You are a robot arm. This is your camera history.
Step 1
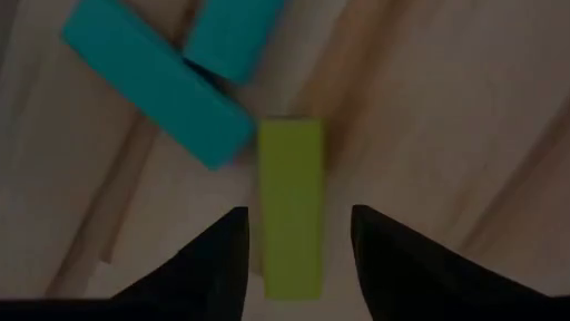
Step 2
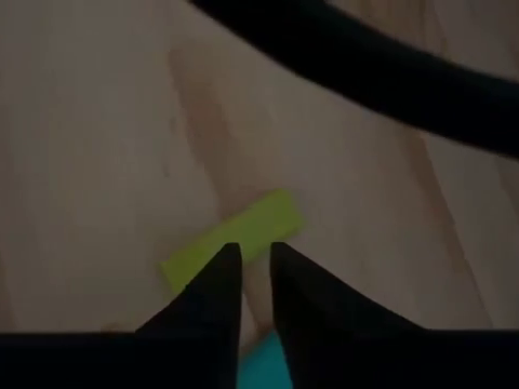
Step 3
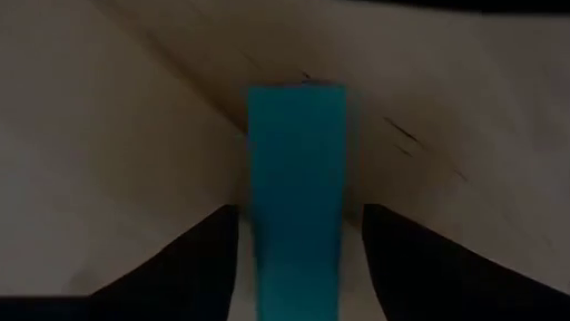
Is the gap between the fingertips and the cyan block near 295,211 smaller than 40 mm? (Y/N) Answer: Y
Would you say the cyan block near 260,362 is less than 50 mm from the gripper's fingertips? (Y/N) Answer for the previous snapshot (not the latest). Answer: N
